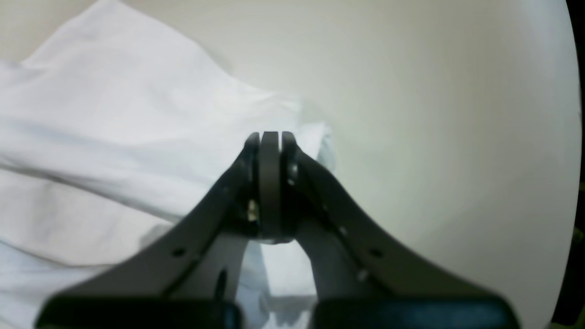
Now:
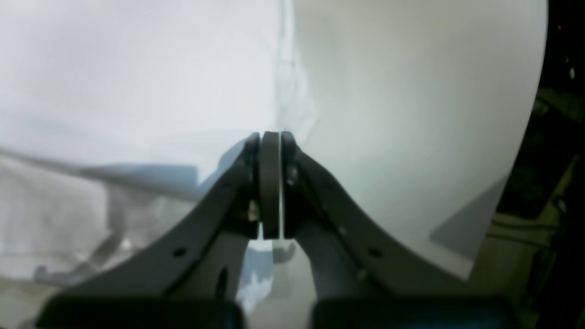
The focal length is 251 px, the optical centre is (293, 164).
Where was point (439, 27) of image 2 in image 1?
[458, 197]
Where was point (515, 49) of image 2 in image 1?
[542, 204]
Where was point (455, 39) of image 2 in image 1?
[476, 205]
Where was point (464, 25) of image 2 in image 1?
[482, 191]
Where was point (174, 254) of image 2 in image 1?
on the gripper
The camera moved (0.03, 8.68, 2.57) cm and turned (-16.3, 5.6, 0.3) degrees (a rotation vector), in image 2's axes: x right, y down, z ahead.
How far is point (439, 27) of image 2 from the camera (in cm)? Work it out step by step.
Match in image 1: (458, 197)
Lens distortion: small
Without the rotation = (458, 197) rotated by (16.3, -5.6, -0.3) degrees = (425, 124)
Shift in y = 124 - 27 = 97 px
Pixels from centre = 124 - 164 = -40 px
Depth = (focal length · move down - pixels from centre · move ahead) / shift = (251 · 8.68 - (-40) · 2.57) / 97 = (2178.68 - (-102.8)) / 97 = 2281.48 / 97 = 23.5 cm
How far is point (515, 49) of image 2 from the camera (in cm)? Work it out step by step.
Match in image 1: (542, 204)
Lens distortion: small
Without the rotation = (542, 204) rotated by (16.3, -5.6, -0.3) degrees = (497, 131)
Shift in y = 131 - 49 = 82 px
Pixels from centre = 131 - 164 = -33 px
Depth = (focal length · move down - pixels from centre · move ahead) / shift = (251 · 8.68 - (-33) · 2.57) / 82 = (2178.68 - (-84.81)) / 82 = 2263.49 / 82 = 27.6 cm
